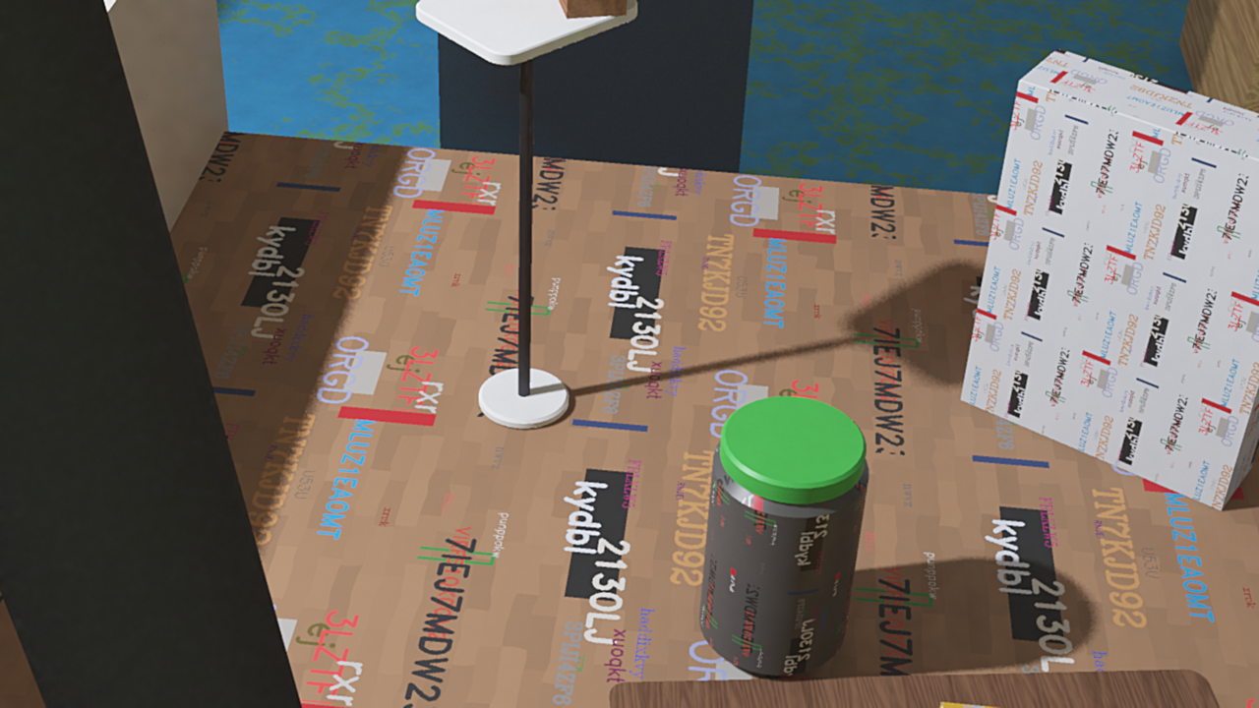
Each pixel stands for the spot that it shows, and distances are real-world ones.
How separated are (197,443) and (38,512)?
48 millimetres

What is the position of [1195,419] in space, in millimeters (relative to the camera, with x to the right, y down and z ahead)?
(368, 43, 1224)

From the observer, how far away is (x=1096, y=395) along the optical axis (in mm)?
1261

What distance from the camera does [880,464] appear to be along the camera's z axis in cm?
127.1

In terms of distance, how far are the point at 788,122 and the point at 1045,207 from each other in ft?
5.97

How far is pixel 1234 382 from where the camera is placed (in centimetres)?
119.3

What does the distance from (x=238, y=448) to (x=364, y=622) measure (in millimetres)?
190

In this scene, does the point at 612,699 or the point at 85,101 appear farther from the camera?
the point at 612,699

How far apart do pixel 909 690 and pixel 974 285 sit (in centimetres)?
44.2

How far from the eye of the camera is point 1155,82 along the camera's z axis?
3.892ft

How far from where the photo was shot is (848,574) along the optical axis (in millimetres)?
1078

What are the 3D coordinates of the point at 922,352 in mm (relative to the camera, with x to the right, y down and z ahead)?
(214, -1, 1377)

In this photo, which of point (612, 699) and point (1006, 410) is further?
point (1006, 410)

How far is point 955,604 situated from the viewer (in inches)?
45.84

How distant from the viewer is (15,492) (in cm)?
52.9

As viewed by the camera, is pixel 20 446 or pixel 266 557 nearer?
pixel 20 446

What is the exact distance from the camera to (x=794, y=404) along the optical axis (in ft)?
3.53
